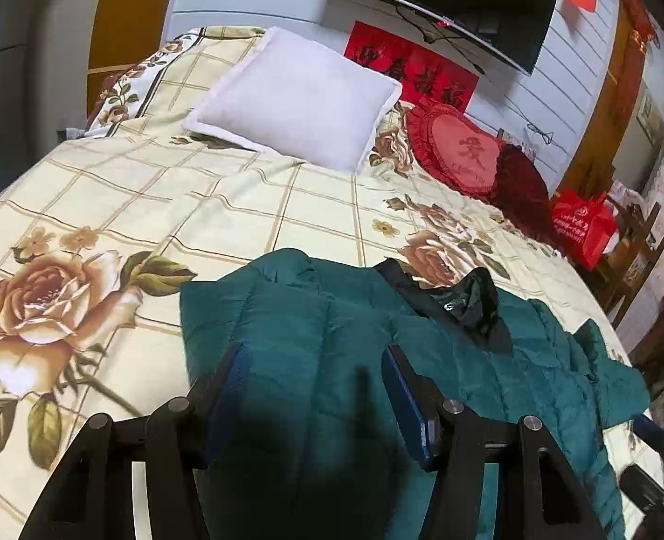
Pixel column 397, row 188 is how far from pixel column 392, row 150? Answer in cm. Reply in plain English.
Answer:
Straight-line distance, pixel column 392, row 150 to pixel column 397, row 188: 33.4 centimetres.
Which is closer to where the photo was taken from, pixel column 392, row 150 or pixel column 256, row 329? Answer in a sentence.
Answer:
Comparing pixel column 392, row 150 with pixel column 256, row 329, the nearer to the camera is pixel column 256, row 329.
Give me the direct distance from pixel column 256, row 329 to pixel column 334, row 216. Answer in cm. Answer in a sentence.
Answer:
Taking depth into account, pixel column 256, row 329 and pixel column 334, row 216 are 27.1 centimetres apart.
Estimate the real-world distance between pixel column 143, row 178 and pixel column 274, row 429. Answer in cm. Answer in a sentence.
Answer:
The distance from pixel column 143, row 178 to pixel column 274, row 429 is 39.2 centimetres.
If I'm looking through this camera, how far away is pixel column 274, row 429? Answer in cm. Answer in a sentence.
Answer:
The camera is separated from pixel column 274, row 429 by 11.6 centimetres.
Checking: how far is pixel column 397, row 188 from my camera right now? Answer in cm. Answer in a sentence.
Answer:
From the lens, pixel column 397, row 188 is about 54.6 centimetres away.
